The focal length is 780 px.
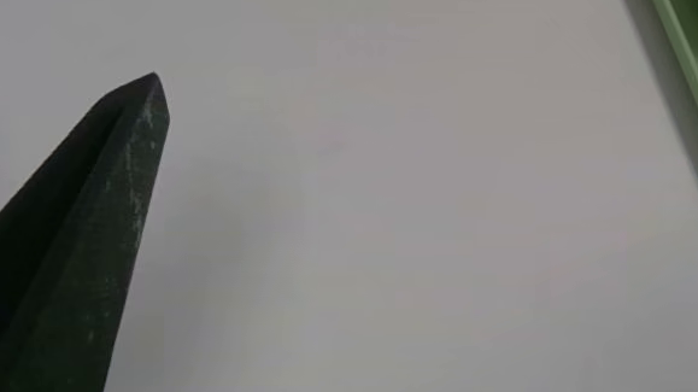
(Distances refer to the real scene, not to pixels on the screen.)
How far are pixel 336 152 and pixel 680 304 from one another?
139 millimetres

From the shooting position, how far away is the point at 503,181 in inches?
11.55

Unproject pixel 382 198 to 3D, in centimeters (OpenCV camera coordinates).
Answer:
(1.3, 0.0, 29.1)

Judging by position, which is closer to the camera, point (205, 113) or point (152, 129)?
point (152, 129)

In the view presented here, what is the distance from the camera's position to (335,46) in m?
0.306

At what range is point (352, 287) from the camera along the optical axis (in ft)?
0.931

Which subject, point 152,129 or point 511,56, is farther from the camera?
point 511,56

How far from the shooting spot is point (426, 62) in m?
0.304

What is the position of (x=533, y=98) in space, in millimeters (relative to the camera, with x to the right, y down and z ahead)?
(73, -39, 301)

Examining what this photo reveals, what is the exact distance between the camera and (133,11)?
308 millimetres

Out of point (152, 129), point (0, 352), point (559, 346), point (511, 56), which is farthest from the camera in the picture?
point (511, 56)

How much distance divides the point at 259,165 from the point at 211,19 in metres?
0.064

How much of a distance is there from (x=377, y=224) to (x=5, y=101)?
14.8 cm

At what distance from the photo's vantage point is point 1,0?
0.308 metres

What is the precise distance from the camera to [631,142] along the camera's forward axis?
0.975 feet

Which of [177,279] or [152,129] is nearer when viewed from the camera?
[152,129]

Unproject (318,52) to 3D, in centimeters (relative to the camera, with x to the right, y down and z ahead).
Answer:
(-1.1, -5.7, 30.5)

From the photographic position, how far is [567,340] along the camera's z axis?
28.0cm

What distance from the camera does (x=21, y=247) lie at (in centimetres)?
8.9

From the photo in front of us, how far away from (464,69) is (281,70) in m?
0.072

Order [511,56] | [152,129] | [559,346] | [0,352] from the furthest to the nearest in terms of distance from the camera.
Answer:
[511,56] → [559,346] → [152,129] → [0,352]

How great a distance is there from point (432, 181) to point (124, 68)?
0.414ft
